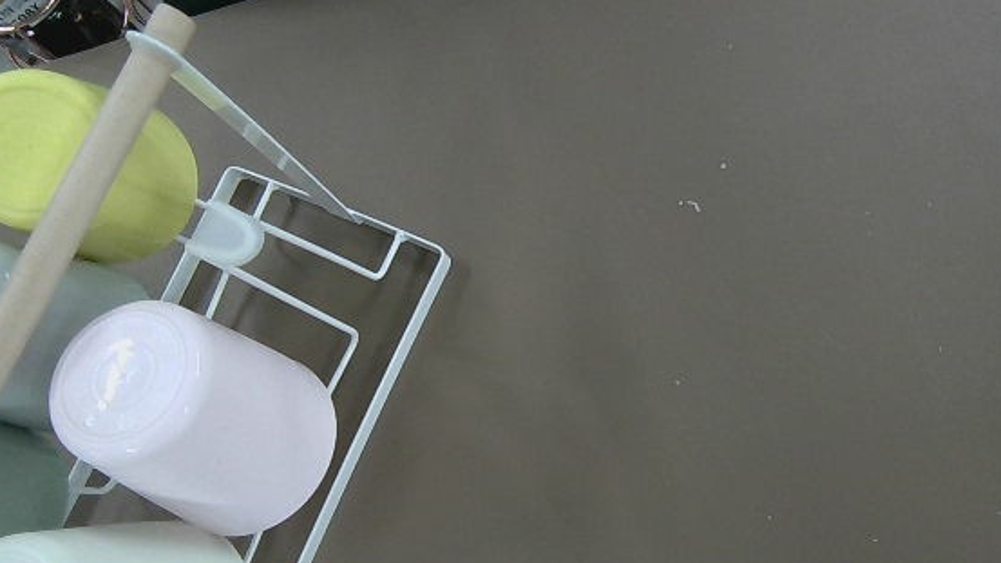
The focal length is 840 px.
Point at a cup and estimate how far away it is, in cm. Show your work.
Location: (192, 413)
Opposite edges: (66, 353), (320, 480)
Size in pixels = √((320 − 66)² + (480 − 353)²) = 284 px
True size ≈ 10.0 cm
Distance from the camera = focal length × true size / size in pixels = 840 × 10.0 / 284 = 29.6 cm
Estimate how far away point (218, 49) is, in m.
0.48
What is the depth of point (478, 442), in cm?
41.7
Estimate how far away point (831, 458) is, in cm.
39.7
